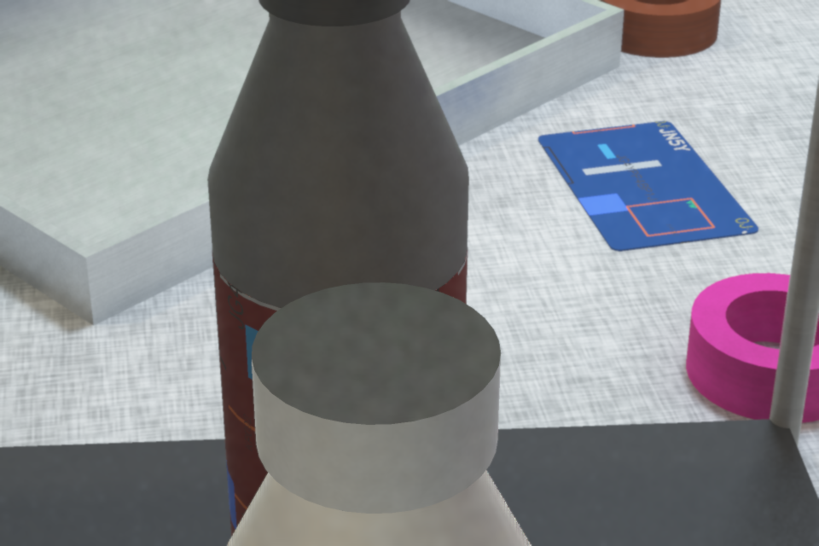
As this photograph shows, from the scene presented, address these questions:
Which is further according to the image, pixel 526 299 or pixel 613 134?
pixel 613 134

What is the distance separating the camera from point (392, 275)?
1.116 ft

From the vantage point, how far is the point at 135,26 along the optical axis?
727 mm

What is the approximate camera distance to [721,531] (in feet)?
1.455

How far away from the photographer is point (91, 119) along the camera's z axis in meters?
0.653

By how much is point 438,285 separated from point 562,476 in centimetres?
12.9

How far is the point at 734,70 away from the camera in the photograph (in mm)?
699

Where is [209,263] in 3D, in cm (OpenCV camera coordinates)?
(-6.6, -0.3, 56.7)

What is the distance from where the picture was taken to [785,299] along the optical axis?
0.524 m

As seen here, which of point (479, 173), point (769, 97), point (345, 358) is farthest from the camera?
point (769, 97)

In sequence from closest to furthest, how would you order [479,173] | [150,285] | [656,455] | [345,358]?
[345,358], [656,455], [150,285], [479,173]

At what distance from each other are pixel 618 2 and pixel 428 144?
0.390 m

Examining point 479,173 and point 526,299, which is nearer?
point 526,299

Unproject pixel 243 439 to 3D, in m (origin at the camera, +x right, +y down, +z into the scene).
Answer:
(-0.036, 0.036, 0.371)

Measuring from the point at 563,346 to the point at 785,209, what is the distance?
12.0 centimetres

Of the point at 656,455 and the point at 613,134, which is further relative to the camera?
the point at 613,134

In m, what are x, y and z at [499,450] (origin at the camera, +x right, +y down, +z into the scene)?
(0.025, 0.049, 0.472)

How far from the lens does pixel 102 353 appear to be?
20.74 inches

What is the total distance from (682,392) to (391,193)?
20.2 centimetres

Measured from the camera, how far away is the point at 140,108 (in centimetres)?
66.1

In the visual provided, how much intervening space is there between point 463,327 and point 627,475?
0.860ft

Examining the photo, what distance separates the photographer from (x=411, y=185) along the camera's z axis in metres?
0.336
